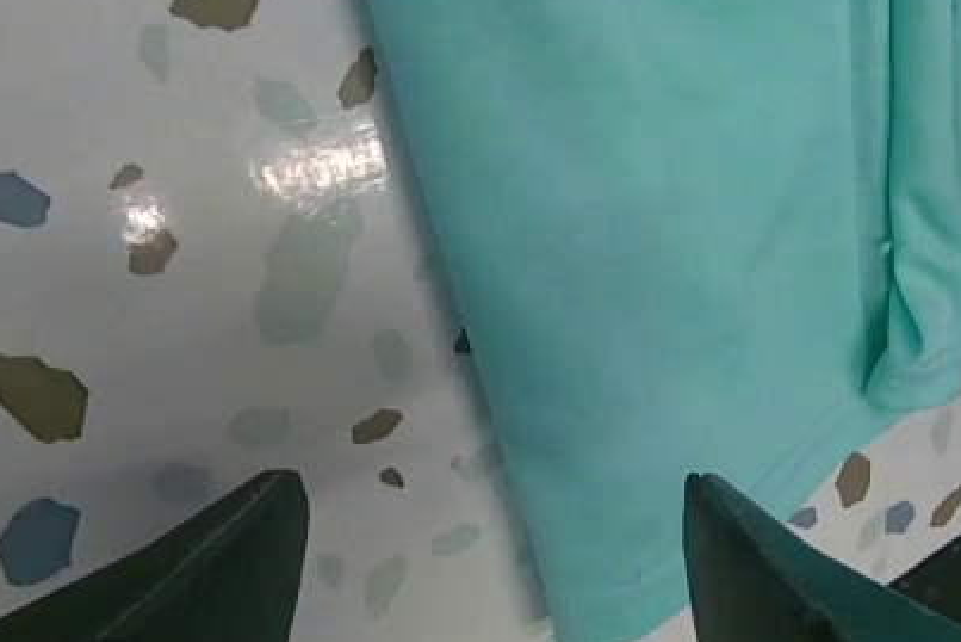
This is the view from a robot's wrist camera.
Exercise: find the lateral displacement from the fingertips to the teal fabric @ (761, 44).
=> 56 mm to the right
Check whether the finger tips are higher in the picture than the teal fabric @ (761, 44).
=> Nope
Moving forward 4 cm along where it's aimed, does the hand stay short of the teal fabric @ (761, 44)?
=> Yep
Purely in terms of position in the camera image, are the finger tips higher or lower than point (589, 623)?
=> Higher
